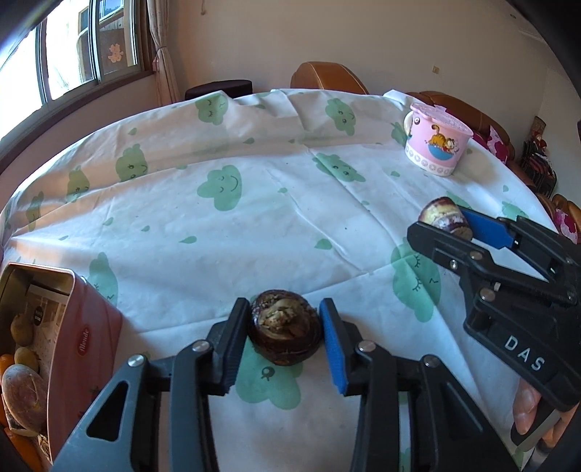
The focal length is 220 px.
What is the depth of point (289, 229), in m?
0.166
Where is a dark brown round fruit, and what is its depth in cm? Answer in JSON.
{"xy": [285, 332], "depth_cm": 9.7}
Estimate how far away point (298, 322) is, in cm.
10.0
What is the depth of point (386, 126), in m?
0.290
